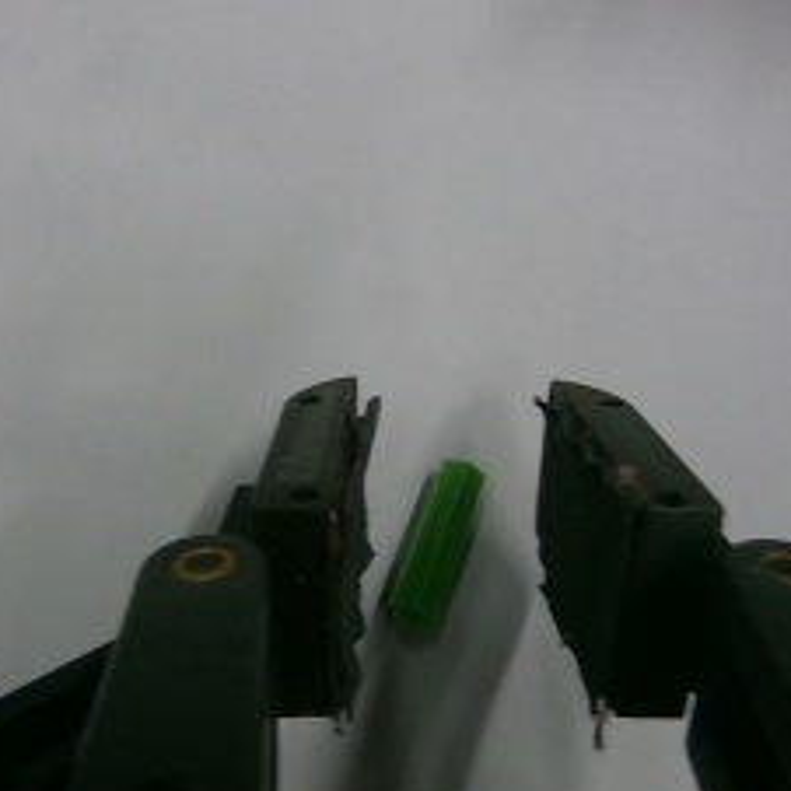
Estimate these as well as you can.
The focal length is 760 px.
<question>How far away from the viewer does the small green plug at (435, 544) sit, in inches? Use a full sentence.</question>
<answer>From where the picture was taken, the small green plug at (435, 544) is about 4.3 in away.</answer>
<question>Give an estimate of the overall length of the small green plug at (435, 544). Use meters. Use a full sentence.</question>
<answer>Tip to tip, the small green plug at (435, 544) measures about 0.028 m.</answer>
